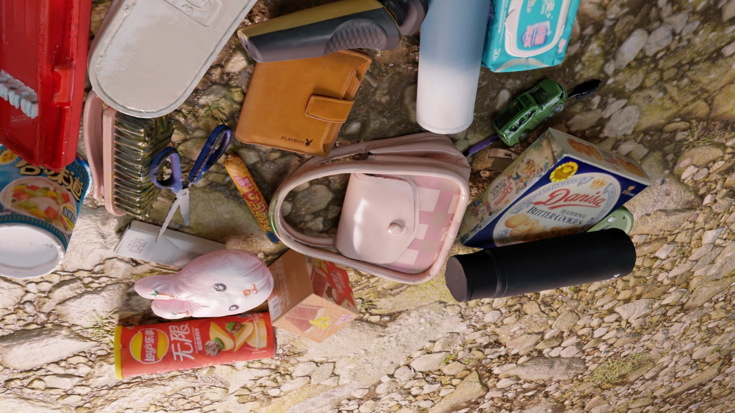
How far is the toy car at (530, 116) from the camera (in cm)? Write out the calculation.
Opposite edges: (497, 135), (562, 86)
Real size across the view ≈ 9.6 cm
Size in pixels = √((562 - 497)² + (135 - 86)²) = 81 px
Focal length ≈ 530 px
Distance = focal length × real size / size in pixels = 530 × 9.6 / 81 = 62.8 cm
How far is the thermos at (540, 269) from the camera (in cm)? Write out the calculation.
Opposite edges: (444, 280), (634, 247)
Real size across the view ≈ 25.4 cm
Size in pixels = √((634 - 444)² + (280 - 247)²) = 193 px
Distance = focal length × real size / size in pixels = 530 × 25.4 / 193 = 69.8 cm
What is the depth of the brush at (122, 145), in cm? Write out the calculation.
Opposite edges: (90, 91), (142, 216)
Real size across the view ≈ 13.3 cm
Size in pixels = √((142 - 90)² + (216 - 91)²) = 135 px
Distance = focal length × real size / size in pixels = 530 × 13.3 / 135 = 52.2 cm
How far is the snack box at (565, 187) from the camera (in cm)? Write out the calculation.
Opposite edges: (470, 203), (649, 185)
Real size across the view ≈ 23.0 cm
Size in pixels = √((649 - 470)² + (203 - 185)²) = 180 px
Distance = focal length × real size / size in pixels = 530 × 23.0 / 180 = 67.7 cm
